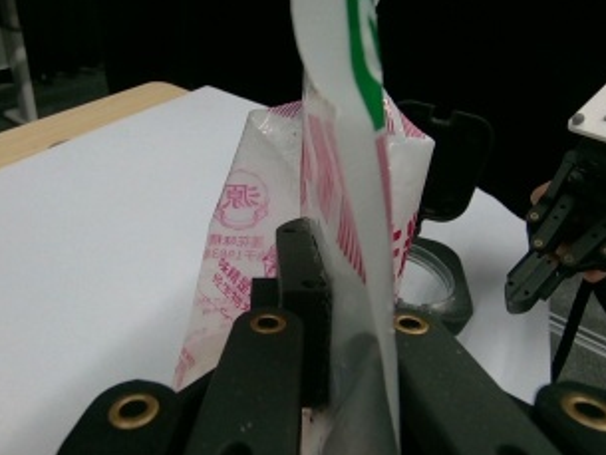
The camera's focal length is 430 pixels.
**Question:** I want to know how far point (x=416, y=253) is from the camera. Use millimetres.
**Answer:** Its depth is about 294 mm.

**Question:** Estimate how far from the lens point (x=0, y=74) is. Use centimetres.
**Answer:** Depth: 195.1 cm.

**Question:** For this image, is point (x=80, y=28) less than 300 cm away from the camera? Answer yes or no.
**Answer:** Yes.

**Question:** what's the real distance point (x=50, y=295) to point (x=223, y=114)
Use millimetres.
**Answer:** It's about 358 mm.

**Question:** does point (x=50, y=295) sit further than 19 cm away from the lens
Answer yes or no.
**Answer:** Yes.

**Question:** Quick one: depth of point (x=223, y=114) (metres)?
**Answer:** That's 0.584 m.

